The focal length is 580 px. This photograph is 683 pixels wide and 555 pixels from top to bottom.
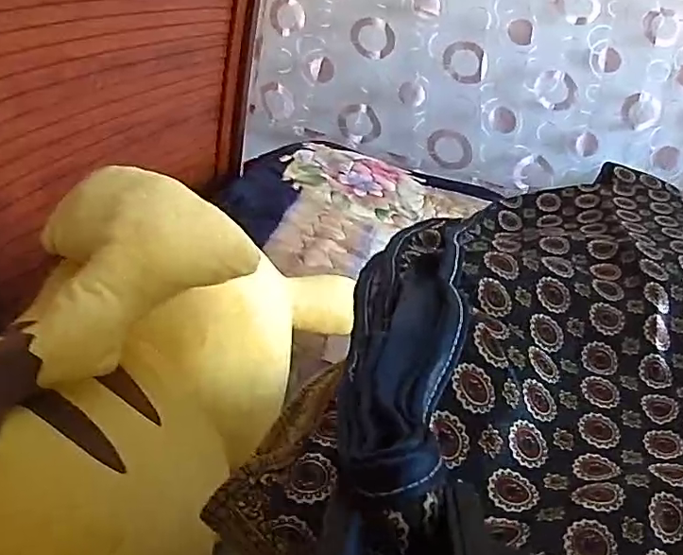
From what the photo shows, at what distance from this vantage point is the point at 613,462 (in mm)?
144

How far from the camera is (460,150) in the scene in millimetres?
1847

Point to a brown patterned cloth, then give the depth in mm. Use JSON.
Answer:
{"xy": [269, 480], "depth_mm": 145}

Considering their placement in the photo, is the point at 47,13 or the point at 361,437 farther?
the point at 47,13

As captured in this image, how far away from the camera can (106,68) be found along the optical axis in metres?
0.679

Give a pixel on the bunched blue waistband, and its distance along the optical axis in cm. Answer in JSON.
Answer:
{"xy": [397, 452], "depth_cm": 10.8}

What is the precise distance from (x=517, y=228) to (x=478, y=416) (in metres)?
0.121

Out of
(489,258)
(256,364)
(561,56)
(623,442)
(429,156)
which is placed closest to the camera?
(623,442)

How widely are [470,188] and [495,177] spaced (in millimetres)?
607

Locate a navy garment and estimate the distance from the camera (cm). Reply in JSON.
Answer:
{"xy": [609, 386], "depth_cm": 16.9}

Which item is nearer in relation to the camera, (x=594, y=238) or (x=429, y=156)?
(x=594, y=238)

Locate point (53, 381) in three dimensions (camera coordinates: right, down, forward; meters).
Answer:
(-0.169, 0.055, 0.309)

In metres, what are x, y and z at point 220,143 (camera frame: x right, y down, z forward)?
(-0.232, -0.259, 1.085)

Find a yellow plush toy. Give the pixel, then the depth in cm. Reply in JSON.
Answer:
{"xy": [90, 406], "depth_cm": 32.8}

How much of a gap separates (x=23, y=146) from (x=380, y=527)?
2.038 ft

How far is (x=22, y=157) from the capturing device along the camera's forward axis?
0.573 m

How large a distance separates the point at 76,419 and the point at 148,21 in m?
0.622

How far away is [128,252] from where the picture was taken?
35.5 centimetres

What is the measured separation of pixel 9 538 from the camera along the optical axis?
262mm

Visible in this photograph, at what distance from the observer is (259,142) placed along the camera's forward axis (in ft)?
6.645

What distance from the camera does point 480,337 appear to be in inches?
6.76
